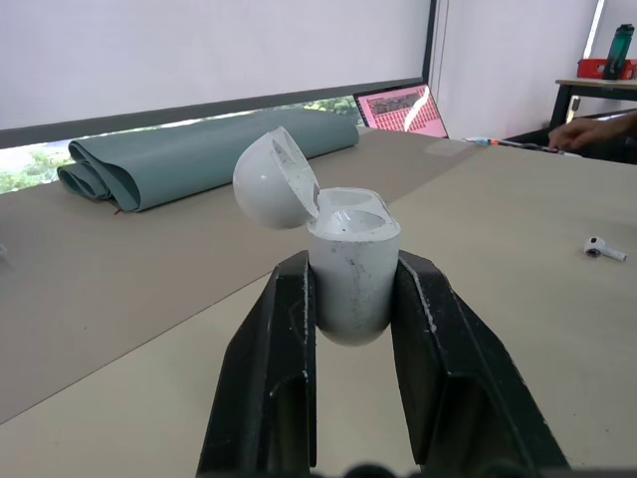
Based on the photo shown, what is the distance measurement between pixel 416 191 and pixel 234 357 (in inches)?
15.90

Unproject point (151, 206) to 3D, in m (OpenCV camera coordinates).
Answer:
(-0.173, -0.033, 0.407)

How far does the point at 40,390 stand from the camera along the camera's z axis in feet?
0.62

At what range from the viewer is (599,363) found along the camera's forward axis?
0.20 metres

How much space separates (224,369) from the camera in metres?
0.07

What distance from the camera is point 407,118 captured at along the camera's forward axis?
1.07 metres

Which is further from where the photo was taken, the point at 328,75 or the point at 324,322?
the point at 328,75

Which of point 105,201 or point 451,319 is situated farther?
point 105,201

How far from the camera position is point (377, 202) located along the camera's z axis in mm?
97

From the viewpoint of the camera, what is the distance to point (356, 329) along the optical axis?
3.35 inches

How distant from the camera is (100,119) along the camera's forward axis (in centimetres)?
69.3

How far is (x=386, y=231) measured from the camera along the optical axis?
0.270ft

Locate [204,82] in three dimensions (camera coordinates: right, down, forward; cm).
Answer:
(-23.6, -32.4, 80.9)

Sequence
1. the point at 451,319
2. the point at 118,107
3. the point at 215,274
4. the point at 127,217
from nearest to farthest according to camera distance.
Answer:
the point at 451,319 < the point at 215,274 < the point at 127,217 < the point at 118,107

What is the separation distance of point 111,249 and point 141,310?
4.09 inches

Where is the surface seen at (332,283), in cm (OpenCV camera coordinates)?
(0.3, 0.9, 8.2)

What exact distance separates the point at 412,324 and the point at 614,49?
75.41 inches

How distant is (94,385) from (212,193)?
11.20 inches

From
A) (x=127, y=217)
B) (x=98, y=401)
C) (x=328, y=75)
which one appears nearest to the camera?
(x=98, y=401)

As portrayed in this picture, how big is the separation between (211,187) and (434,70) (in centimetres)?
106.1

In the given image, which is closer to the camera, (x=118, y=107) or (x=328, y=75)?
(x=118, y=107)

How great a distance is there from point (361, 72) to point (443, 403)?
46.03 inches

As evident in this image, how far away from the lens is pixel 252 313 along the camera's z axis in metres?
0.07
